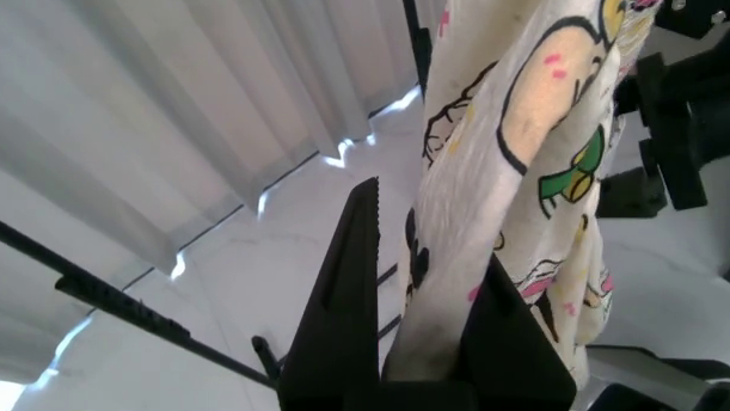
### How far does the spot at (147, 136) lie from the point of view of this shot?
~1.19 metres.

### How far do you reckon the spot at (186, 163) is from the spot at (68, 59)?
~0.44 metres.

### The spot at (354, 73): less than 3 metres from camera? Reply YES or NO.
YES.

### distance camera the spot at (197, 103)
~1.23 metres.

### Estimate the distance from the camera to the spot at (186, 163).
~1.32 metres.

